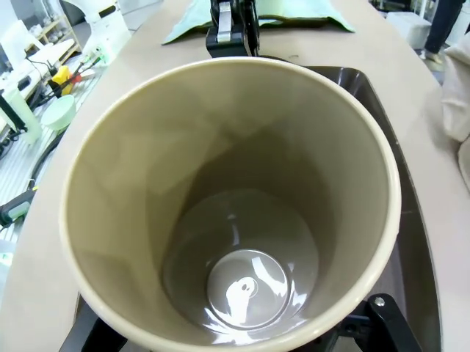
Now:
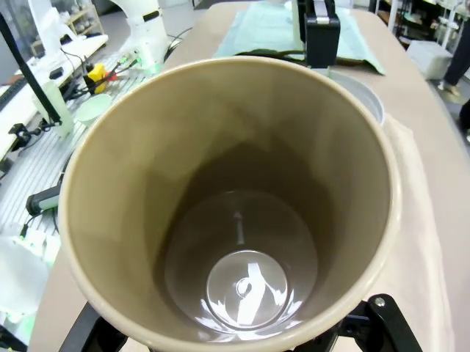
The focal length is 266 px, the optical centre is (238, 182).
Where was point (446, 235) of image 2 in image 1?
[445, 193]
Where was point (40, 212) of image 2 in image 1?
[11, 221]
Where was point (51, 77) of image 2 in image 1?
[19, 87]
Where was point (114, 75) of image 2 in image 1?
[78, 75]
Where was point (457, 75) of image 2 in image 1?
[437, 43]
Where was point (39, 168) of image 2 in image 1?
[11, 178]
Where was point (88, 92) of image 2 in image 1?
[54, 96]
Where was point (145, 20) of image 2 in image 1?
[102, 16]
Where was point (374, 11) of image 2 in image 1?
out of view
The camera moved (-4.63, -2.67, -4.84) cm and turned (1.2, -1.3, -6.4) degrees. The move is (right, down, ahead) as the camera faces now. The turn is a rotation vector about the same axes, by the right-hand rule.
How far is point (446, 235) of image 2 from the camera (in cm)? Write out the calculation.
Same point in image 1: (445, 193)
Lens distortion: too large to triangulate
Estimated depth ≈ 25.5 cm
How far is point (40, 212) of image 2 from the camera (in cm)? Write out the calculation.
Same point in image 1: (11, 221)
Lens distortion: too large to triangulate
Estimated depth ≈ 48.0 cm
